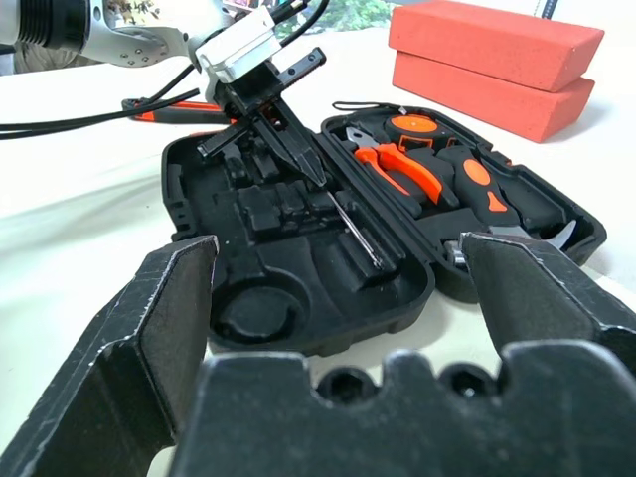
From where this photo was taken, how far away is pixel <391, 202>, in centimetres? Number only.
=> 29.4
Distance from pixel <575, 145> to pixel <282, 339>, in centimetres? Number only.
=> 44.0
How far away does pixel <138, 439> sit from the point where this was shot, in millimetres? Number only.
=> 62
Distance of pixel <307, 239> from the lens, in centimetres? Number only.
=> 27.4
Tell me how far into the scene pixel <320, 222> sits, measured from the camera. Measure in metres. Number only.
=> 0.294
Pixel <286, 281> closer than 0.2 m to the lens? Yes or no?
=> no
